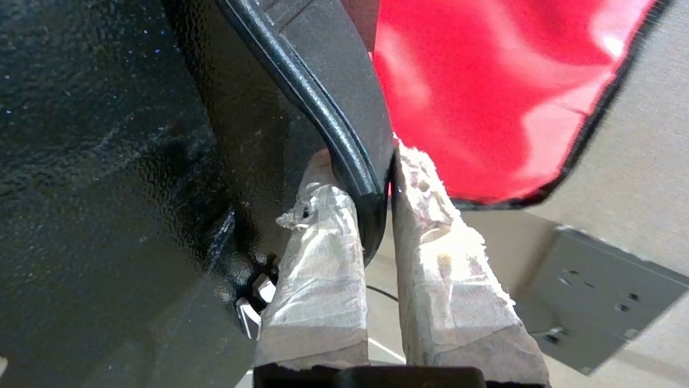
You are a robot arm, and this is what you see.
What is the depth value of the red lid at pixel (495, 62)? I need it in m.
0.234 meters
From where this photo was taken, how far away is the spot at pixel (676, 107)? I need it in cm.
23.5 centimeters
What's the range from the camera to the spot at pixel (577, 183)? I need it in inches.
11.7 inches
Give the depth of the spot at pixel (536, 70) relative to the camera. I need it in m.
0.235 meters
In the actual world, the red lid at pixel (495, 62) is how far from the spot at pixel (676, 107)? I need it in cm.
10.1 centimeters
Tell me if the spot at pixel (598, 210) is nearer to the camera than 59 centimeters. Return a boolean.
True
